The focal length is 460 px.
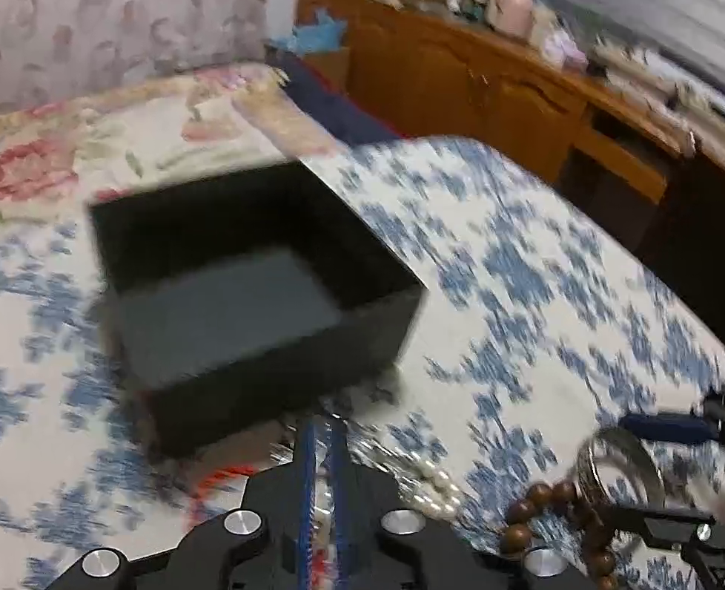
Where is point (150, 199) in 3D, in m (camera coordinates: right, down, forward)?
(-0.114, -0.053, 0.225)

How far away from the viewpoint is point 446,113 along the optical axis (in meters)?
1.54

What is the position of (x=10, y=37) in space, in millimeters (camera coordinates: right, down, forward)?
(-1347, -1053, 1174)

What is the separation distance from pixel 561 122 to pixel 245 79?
0.96m

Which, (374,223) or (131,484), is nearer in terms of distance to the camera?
(131,484)

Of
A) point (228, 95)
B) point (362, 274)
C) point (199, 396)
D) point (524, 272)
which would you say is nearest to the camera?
point (199, 396)

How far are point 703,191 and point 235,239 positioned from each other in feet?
2.55

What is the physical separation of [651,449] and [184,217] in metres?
0.32

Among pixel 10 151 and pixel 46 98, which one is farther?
pixel 46 98

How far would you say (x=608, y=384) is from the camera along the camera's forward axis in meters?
0.26

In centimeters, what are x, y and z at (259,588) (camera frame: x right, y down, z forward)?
(-1.7, 5.0, 6.5)

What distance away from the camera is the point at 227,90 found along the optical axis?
1.16 m

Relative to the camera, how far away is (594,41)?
135.0 cm

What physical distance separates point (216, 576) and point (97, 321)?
0.20 meters

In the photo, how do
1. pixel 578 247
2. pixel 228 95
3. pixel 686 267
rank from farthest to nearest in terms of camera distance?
1. pixel 228 95
2. pixel 686 267
3. pixel 578 247

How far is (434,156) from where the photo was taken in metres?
0.44

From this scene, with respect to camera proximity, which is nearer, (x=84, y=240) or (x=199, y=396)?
(x=199, y=396)

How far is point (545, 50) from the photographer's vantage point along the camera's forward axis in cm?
127.5

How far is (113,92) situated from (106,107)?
4.41 inches

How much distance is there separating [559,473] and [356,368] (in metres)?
0.12

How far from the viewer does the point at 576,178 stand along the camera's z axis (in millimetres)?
1345

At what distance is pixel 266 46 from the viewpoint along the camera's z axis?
1.86m

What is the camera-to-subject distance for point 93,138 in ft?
2.95
